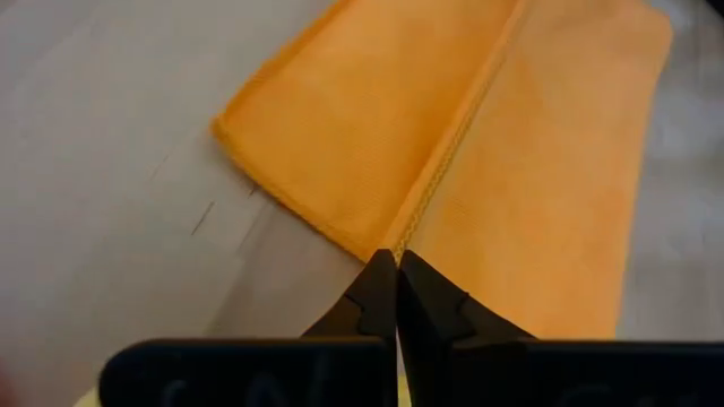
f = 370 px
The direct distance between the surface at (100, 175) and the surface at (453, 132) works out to 0.148 m.
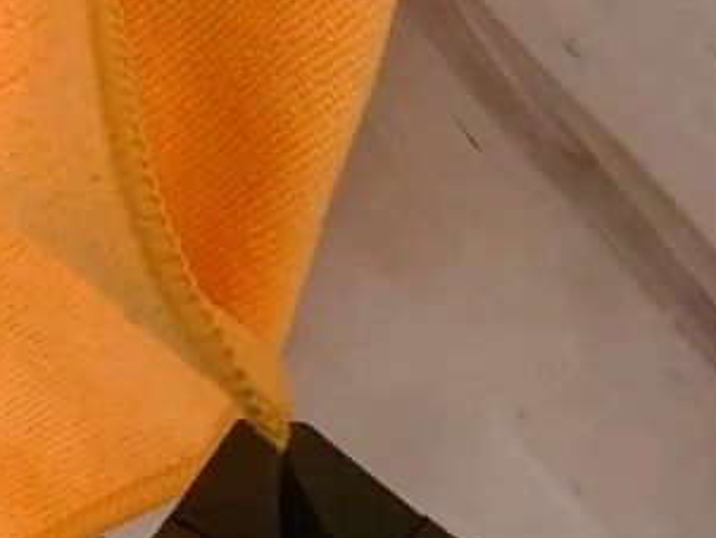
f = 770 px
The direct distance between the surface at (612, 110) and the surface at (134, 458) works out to 0.121 m.
